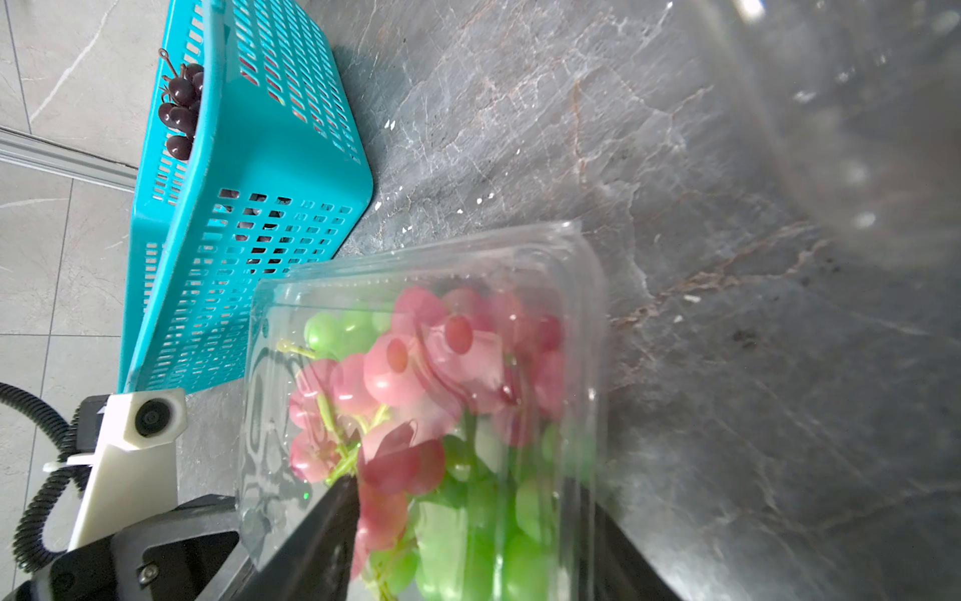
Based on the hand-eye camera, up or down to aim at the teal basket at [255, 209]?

Up.

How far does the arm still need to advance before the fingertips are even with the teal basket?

5.0 inches.

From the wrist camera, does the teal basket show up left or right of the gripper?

Left.

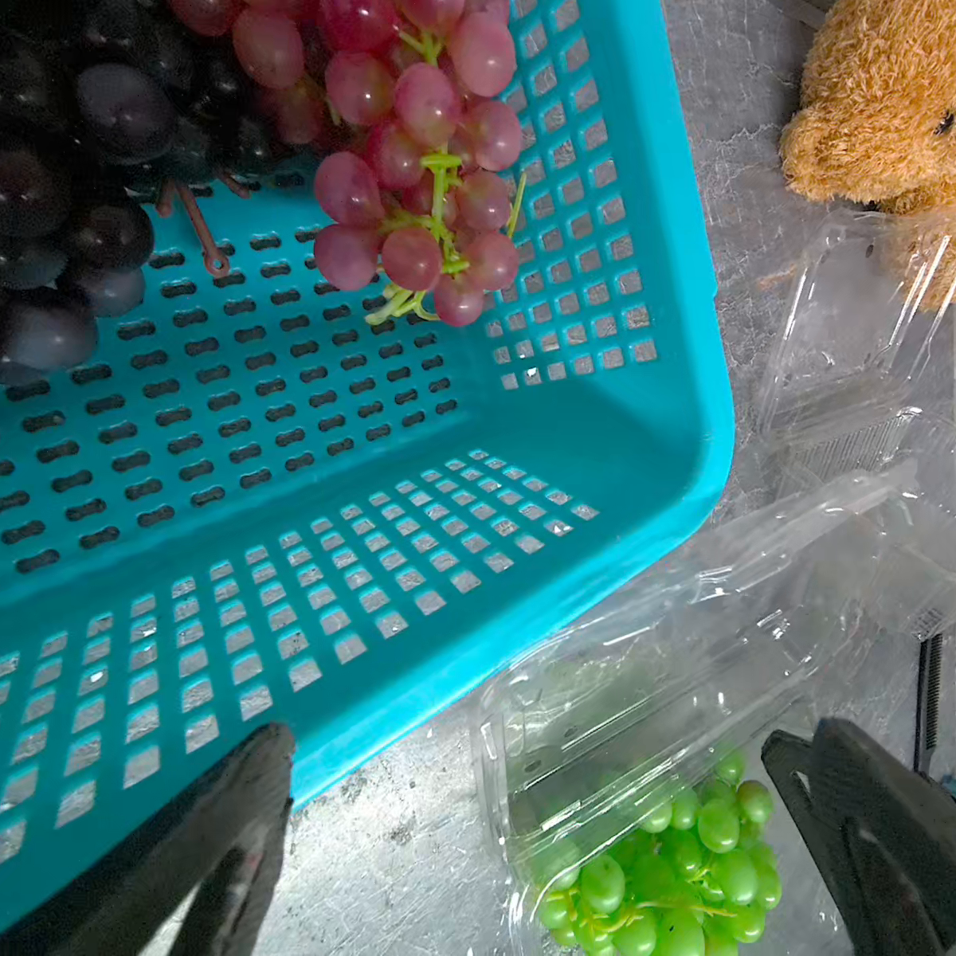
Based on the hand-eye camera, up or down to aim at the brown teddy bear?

Up.

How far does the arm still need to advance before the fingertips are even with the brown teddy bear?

11.5 inches.

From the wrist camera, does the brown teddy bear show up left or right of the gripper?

Right.

